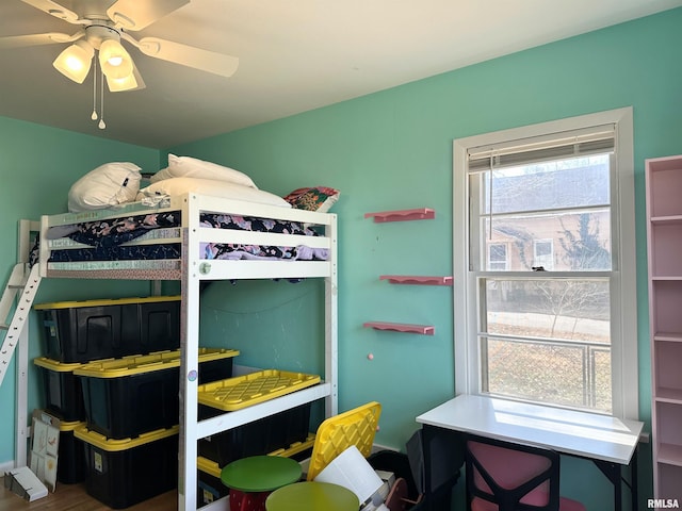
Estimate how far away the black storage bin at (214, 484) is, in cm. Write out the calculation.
Opposite edges: (201, 456), (201, 507)
Physical span ≈ 26.6 cm
Apparent span = 507 − 456 = 51 px
Focal length ≈ 470 px
Distance = focal length × physical span / apparent span = 470 × 26.6 / 51 = 245.1 cm
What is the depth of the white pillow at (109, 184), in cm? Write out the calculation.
Opposite edges: (68, 191), (141, 180)
Physical span ≈ 39.5 cm
Apparent span = √((141 − 68)² + (191 − 180)²) = 74 px
Distance = focal length × physical span / apparent span = 470 × 39.5 / 74 = 250.9 cm
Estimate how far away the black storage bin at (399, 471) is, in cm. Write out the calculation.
Opposite edges: (368, 457), (417, 500)
Physical span ≈ 35.8 cm
Apparent span = √((417 − 368)² + (500 − 457)²) = 65 px
Distance = focal length × physical span / apparent span = 470 × 35.8 / 65 = 258.9 cm
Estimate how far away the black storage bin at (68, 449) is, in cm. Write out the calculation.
Opposite edges: (70, 422), (70, 484)
Physical span ≈ 38.9 cm
Apparent span = 484 − 422 = 62 px
Distance = focal length × physical span / apparent span = 470 × 38.9 / 62 = 294.9 cm
